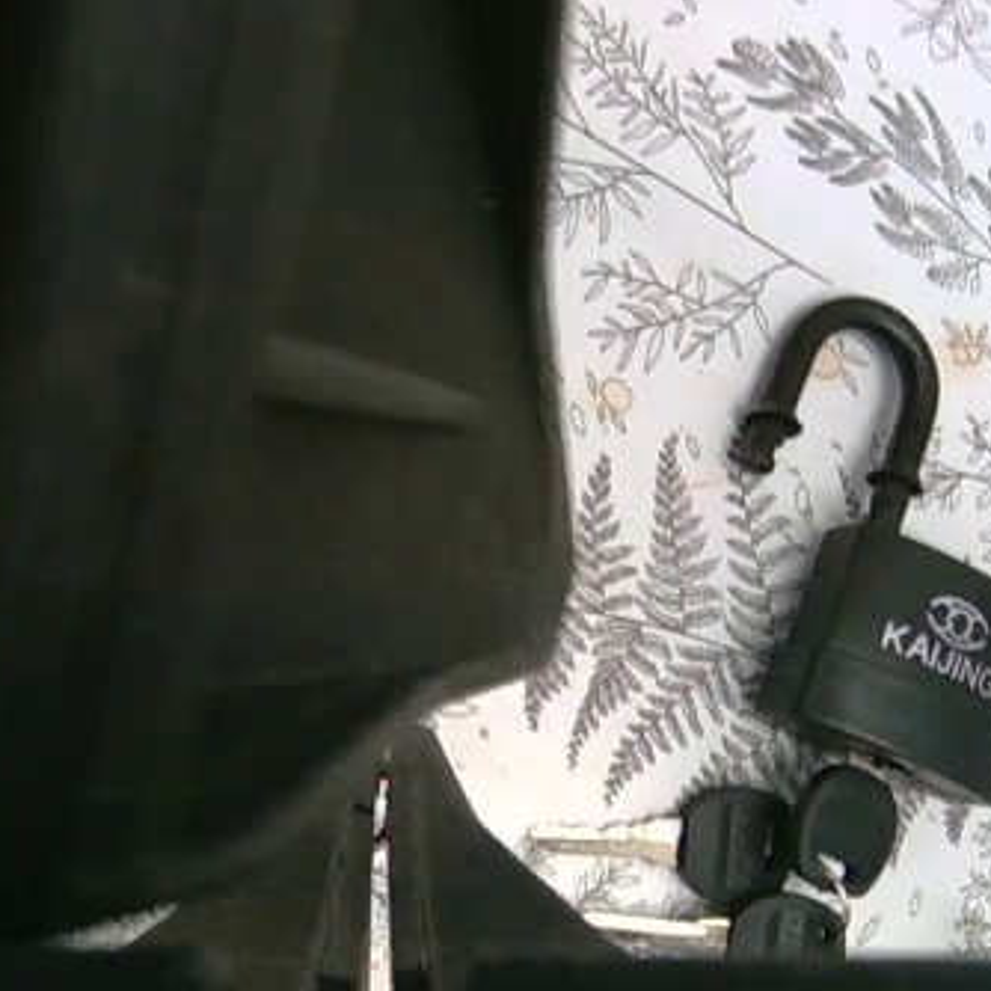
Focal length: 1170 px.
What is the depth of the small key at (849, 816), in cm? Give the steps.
True size ≈ 2.7 cm
Edge pixels: (816, 885), (870, 776)
Size in pixels = sqrt((870 - 816)^2 + (885 - 776)^2) = 122 px
Distance = focal length * true size / size in pixels = 1170 * 2.7 / 122 = 25.9 cm
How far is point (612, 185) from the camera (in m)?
0.256
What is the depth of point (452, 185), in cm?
7.7
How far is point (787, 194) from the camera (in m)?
0.270
